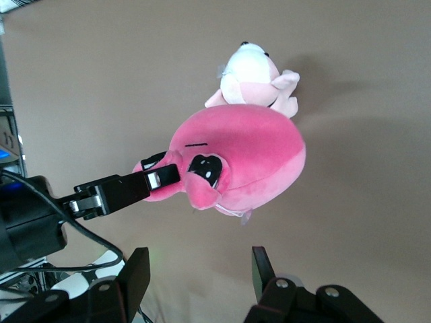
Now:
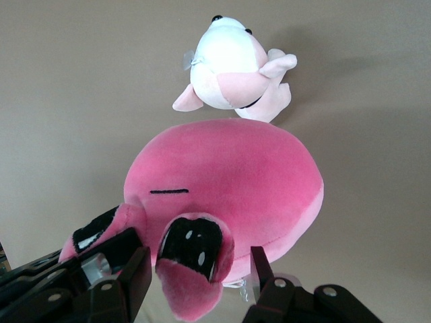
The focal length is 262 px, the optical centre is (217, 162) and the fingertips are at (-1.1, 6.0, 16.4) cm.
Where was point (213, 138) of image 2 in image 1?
[227, 114]
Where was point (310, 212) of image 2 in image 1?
[289, 167]
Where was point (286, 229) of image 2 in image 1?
[269, 173]
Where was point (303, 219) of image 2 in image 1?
[283, 170]
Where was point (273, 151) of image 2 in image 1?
[265, 123]
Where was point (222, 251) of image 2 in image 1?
[222, 174]
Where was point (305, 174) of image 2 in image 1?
[287, 140]
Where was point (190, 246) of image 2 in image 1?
[202, 167]
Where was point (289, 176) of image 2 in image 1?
[274, 140]
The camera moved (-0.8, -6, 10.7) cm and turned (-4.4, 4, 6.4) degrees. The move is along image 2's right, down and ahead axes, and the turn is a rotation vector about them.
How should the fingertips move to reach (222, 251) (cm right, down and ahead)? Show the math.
Match in image 1: (222, 174)
Lens distortion: small
With the camera's turn undone = (222, 174) rotated by (4.4, -4, -6.4) degrees = (204, 154)
Disparity in y = 154 − 251 = -97 px
Pixels from centre = 154 − 162 = -8 px
Depth = (focal length × move down − pixels from centre × move ahead) / disparity = (262 × (-6) − (-8) × 10.7) / (-97) = (-1572 − (-85.6)) / (-97) = -1486.4 / (-97) = 15.3 cm
Right of the camera = (x − centre x) × depth / focal length = (222 − 217) × 15.3 / 262 = 0.3 cm
Down from the camera = (y − centre y) × depth / focal length = (251 − 162) × 15.3 / 262 = 5.2 cm
Offset = (right, down, depth) − fingertips = (0.3, 5.2, 15.3) − (-1.1, 6.0, 16.4) = (1.4, -0.8, -1.1) cm
Is that point where the fingertips would close? yes
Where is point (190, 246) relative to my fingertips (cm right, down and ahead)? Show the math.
Match in image 1: (202, 167)
Lens distortion: small
With the camera's turn undone = (202, 167) rotated by (4.4, -4, -6.4) degrees = (183, 150)
Disparity in y = 150 − 246 = -96 px
Pixels from centre = 150 − 162 = -12 px
Depth = (focal length × move down − pixels from centre × move ahead) / disparity = (262 × (-6) − (-12) × 10.7) / (-96) = (-1572 − (-128.4)) / (-96) = -1443.6 / (-96) = 15.0 cm
Right of the camera = (x − centre x) × depth / focal length = (190 − 217) × 15.0 / 262 = -1.5 cm
Down from the camera = (y − centre y) × depth / focal length = (246 − 162) × 15.0 / 262 = 4.8 cm
Offset = (right, down, depth) − fingertips = (-1.5, 4.8, 15.0) − (-1.1, 6.0, 16.4) = (-0.4, -1.2, -1.4) cm
Is that point where the fingertips would close? maybe
